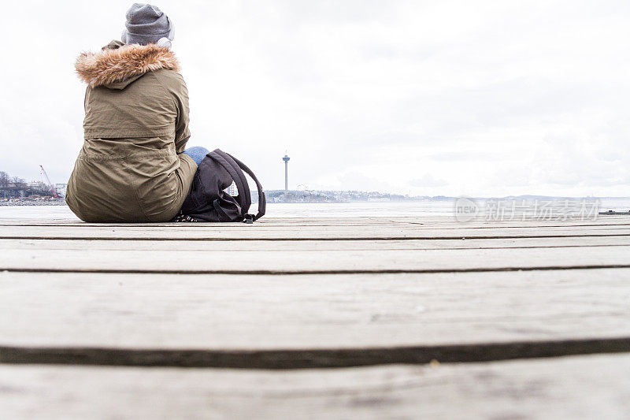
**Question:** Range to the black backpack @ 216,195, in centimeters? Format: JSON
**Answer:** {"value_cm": 175}

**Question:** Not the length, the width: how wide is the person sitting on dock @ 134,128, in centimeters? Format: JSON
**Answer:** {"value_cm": 50}

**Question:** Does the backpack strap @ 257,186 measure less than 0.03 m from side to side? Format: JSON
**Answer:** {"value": false}

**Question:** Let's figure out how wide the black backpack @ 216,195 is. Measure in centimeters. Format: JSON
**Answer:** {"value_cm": 30}

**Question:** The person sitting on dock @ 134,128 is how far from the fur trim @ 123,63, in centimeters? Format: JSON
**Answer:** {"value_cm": 24}

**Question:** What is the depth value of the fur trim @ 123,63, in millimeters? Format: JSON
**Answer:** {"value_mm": 1589}

